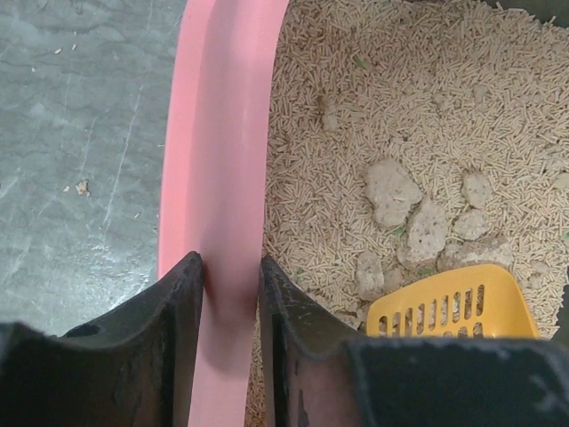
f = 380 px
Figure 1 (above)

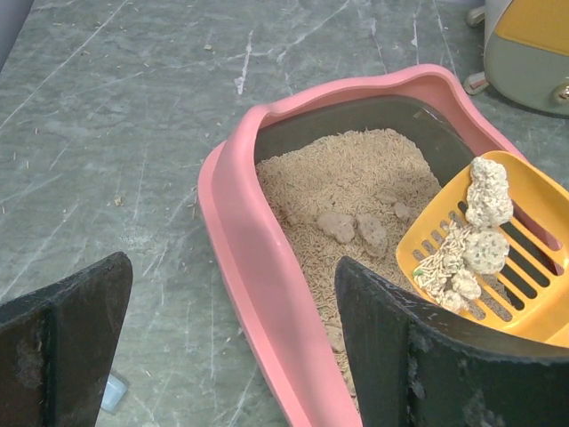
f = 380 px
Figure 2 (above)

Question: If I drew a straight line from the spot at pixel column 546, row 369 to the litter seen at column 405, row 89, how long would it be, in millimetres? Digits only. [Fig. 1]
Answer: 223

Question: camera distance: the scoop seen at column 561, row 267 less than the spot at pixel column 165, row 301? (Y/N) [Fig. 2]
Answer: Y.

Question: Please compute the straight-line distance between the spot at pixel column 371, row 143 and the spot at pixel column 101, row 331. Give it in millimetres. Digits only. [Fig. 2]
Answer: 369

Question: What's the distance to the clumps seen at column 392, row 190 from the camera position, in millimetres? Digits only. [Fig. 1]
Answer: 236

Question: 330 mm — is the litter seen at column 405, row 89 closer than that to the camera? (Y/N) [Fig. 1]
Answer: Y.

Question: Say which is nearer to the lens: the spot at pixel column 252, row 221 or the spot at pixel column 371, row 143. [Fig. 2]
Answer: spot at pixel column 252, row 221

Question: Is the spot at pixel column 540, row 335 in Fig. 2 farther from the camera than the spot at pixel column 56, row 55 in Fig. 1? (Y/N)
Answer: Y.

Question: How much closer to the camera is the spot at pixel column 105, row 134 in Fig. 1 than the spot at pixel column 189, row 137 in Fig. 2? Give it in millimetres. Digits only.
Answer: 193

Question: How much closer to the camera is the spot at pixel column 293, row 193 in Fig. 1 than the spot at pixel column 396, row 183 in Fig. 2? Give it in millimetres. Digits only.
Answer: 196

